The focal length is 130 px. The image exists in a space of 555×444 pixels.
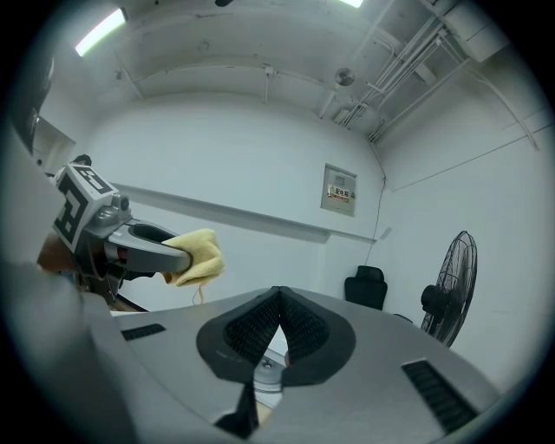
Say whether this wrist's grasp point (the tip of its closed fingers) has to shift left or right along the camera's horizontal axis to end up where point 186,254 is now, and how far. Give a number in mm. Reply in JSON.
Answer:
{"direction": "left", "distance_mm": 106}

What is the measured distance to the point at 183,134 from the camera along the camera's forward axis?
3.615ft

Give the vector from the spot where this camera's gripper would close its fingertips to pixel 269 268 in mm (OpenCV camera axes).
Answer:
(-98, 402, 1141)

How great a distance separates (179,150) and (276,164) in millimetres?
1049

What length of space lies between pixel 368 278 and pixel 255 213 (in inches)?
54.43

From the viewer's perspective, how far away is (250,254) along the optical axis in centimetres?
122.8

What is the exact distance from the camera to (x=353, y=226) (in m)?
1.360

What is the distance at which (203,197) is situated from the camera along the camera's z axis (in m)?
1.092

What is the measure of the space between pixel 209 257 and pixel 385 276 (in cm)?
174.3

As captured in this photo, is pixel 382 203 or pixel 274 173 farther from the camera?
pixel 382 203

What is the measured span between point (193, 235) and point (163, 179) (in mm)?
1445

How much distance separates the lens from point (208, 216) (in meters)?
1.190

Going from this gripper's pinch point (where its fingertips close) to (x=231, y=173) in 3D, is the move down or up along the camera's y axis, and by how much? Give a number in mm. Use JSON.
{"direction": "up", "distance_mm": 525}

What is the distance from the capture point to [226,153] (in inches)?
46.17

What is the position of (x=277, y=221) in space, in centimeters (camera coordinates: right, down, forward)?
(-2.8, -0.8, 130.8)

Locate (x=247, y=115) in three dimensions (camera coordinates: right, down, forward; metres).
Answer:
(-0.381, -1.258, 1.268)

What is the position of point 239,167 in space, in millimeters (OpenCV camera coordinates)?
(-389, -529, 1183)

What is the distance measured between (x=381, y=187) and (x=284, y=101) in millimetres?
1779

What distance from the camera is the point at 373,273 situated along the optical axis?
3.953ft

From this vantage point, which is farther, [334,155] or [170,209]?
[334,155]

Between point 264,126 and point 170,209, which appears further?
point 264,126

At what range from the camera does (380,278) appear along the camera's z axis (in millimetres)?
1158

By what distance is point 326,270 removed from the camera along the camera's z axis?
4.295 feet

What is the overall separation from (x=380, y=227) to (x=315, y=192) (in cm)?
95.6

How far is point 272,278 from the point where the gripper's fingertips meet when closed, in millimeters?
1246
